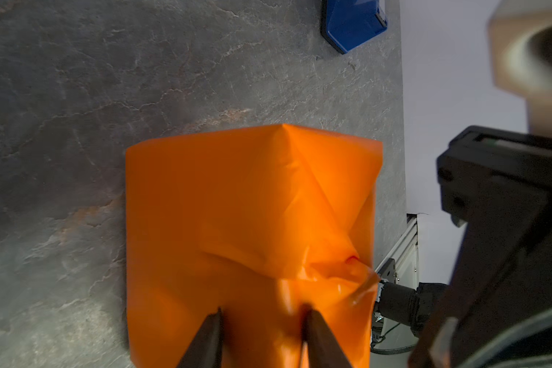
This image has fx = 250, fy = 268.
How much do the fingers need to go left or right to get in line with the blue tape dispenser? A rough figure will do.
right 121 millimeters
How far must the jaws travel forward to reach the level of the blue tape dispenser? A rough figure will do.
294 millimeters
